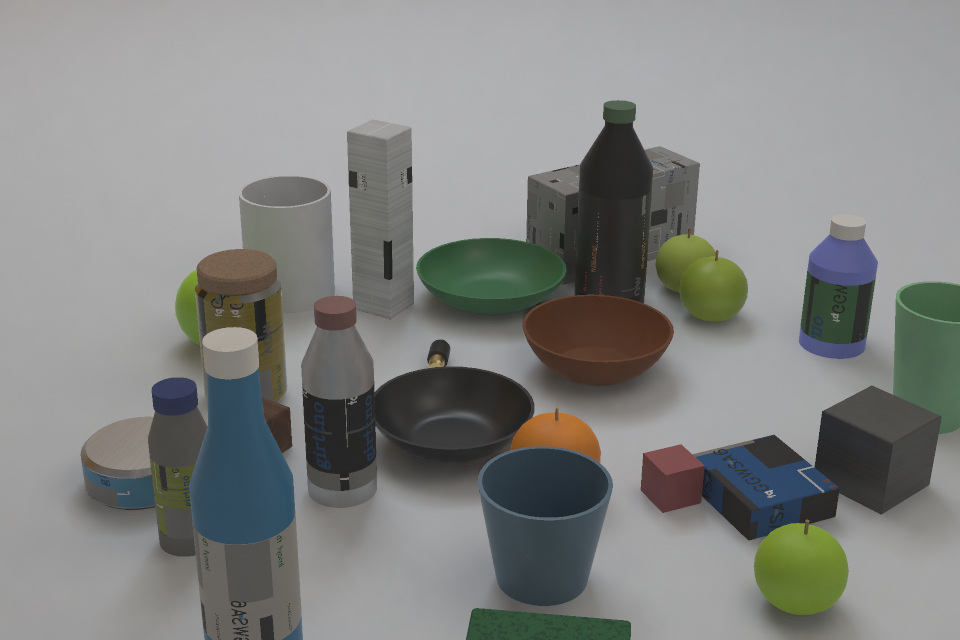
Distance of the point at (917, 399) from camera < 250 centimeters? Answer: yep
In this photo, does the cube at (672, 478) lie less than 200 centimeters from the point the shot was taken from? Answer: yep
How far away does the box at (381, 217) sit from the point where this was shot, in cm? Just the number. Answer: 126.2
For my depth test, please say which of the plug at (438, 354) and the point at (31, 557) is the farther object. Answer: plug at (438, 354)
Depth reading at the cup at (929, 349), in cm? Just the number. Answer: 108.5
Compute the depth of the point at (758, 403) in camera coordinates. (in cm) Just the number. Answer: 116.6
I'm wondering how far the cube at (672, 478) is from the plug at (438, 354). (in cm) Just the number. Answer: 28.3
